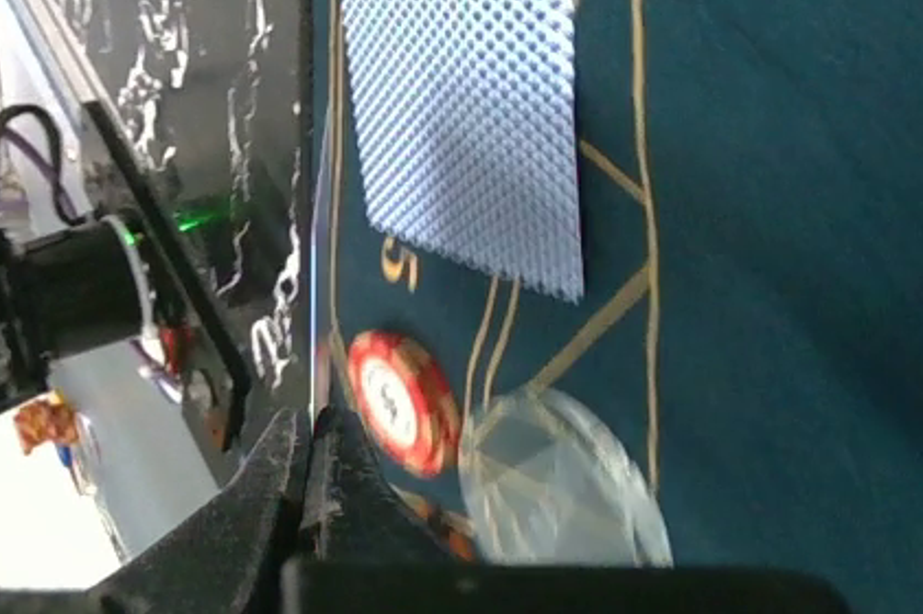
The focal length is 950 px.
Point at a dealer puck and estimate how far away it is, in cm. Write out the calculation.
Position in the image: (397, 382)
Opposite edges: (368, 334), (442, 469)
Apparent span = √((442 - 368)² + (469 - 334)²) = 154 px
Physical span ≈ 4.2 cm
Distance = focal length · physical span / apparent span = 950 · 4.2 / 154 = 25.9 cm
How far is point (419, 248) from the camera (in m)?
0.250
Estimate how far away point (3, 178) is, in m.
0.717
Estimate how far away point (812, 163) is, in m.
0.142
